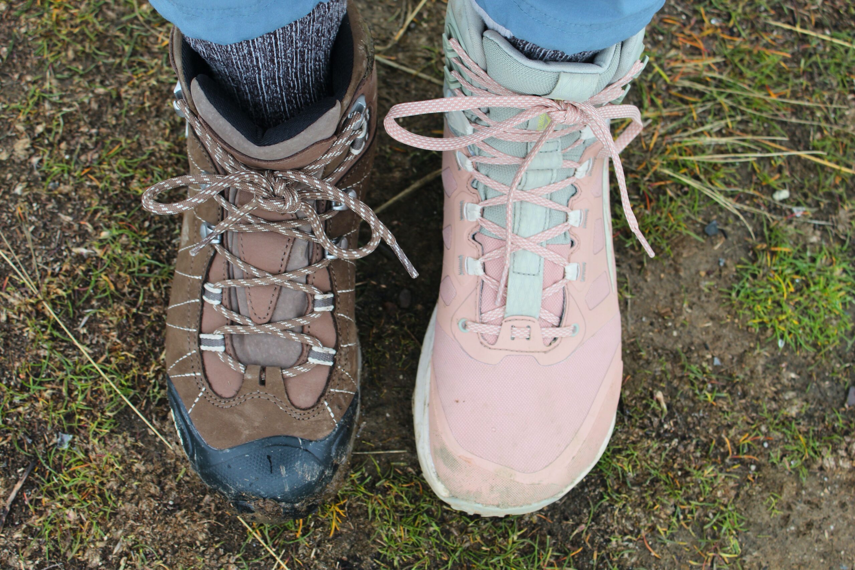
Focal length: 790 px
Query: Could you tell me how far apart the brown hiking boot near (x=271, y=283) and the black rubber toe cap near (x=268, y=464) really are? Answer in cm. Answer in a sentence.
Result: As the crow flies, the brown hiking boot near (x=271, y=283) to the black rubber toe cap near (x=268, y=464) is 9.5 cm.
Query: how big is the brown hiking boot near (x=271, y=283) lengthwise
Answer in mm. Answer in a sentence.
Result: The overall length of the brown hiking boot near (x=271, y=283) works out to 275 mm.
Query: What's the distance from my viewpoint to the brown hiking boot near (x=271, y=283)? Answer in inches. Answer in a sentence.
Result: The estimated depth of the brown hiking boot near (x=271, y=283) from the camera is 16.6 in.
